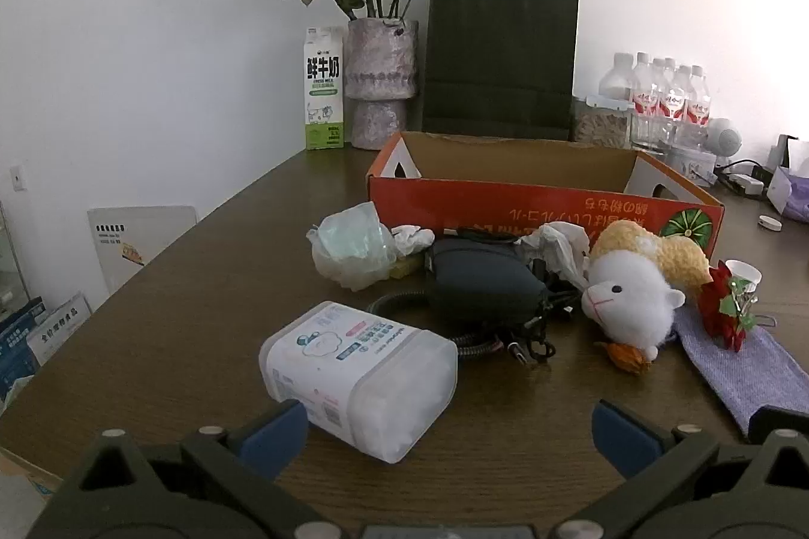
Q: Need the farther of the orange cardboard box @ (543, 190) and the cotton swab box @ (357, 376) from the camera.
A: the orange cardboard box
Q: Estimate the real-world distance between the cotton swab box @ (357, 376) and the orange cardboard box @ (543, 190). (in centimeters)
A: 23.6 cm
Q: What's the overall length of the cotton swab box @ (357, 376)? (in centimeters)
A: 9.4 cm
